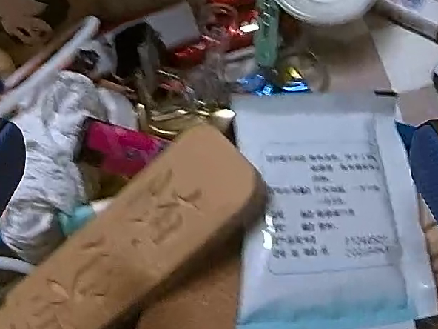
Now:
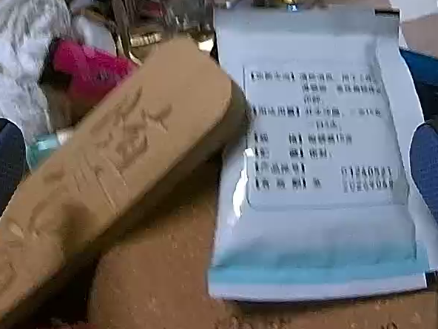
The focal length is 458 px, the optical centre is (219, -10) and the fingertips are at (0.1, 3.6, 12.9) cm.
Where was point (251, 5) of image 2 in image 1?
[262, 82]
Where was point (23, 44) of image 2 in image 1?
[54, 121]
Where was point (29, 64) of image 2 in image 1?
[61, 141]
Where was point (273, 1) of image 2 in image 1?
[281, 76]
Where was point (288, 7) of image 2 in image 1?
[295, 83]
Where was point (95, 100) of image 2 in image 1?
[127, 176]
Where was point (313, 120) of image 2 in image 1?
[322, 197]
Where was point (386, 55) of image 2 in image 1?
[384, 134]
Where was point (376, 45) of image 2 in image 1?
[375, 124]
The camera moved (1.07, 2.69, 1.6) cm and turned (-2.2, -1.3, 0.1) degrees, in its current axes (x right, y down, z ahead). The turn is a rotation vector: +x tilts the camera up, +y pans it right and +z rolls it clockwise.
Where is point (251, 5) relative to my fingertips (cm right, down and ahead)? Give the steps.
Same point in image 1: (262, 82)
Lens distortion: small
Corrected for the turn = (262, 82) rotated by (2.2, 1.3, -0.1) degrees = (272, 64)
Disparity in y = 64 - 5 = 59 px
Pixels from centre = 64 - (-10) = 74 px
Depth = (focal length · move down - pixels from centre · move ahead) / disparity = (458 · 2.69 - 74 · 1.6) / 59 = (1232.02 - 118.4) / 59 = 1113.62 / 59 = 18.9 cm
Right of the camera = (x - centre x) · depth / focal length = (251 - 219) · 18.9 / 458 = 1.3 cm
Down from the camera = (y - centre y) · depth / focal length = (5 - (-10)) · 18.9 / 458 = 0.6 cm
Offset = (right, down, depth) - fingertips = (1.3, 0.6, 18.9) - (0.1, 3.6, 12.9) = (1.2, -3.0, 6.0) cm
Between the fingers? no
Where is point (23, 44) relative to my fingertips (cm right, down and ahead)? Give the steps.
Same point in image 1: (54, 121)
Lens distortion: too large to triangulate
Depth ≈ 16.1 cm
Right of the camera ≈ -7.4 cm
Down from the camera ≈ 2.1 cm
Offset = (right, down, depth) - fingertips = (-7.4, 2.1, 16.1) - (0.1, 3.6, 12.9) = (-7.5, -1.5, 3.2) cm
Between the fingers? no
